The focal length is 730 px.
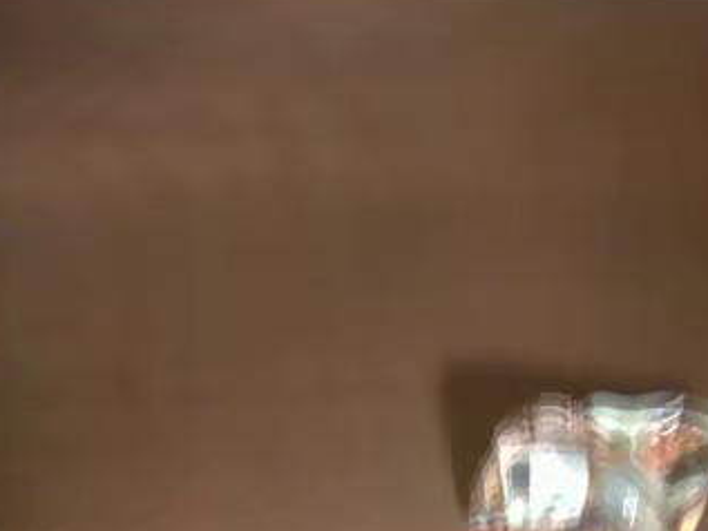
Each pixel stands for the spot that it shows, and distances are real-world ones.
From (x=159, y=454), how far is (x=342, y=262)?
147 mm

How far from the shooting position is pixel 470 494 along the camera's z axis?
0.391m

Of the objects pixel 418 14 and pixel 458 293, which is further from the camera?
pixel 418 14

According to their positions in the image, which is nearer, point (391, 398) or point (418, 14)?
point (391, 398)

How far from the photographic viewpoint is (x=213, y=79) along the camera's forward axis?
18.06 inches

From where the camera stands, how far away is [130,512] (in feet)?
1.309

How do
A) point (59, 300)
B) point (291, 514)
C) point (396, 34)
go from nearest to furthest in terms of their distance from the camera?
point (291, 514)
point (59, 300)
point (396, 34)

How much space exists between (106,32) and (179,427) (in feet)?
0.799

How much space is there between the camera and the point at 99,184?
44.5 centimetres

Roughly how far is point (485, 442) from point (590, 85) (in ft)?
0.760

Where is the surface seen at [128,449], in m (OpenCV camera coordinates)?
(-0.122, 0.101, 0.407)

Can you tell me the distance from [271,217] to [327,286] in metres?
0.053

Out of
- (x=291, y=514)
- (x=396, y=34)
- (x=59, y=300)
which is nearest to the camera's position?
(x=291, y=514)

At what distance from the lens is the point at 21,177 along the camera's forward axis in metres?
0.448

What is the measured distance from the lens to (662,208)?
42.7 centimetres

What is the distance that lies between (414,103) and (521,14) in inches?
3.68

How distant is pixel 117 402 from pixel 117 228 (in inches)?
3.93

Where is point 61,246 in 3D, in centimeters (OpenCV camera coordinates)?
(-16.5, -1.0, 43.7)

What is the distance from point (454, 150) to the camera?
0.442m

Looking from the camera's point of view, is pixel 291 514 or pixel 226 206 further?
pixel 226 206

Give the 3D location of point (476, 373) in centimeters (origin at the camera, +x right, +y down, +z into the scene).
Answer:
(7.1, 6.2, 40.8)

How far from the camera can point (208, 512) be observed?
15.63 inches

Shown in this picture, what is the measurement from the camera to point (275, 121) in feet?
1.478
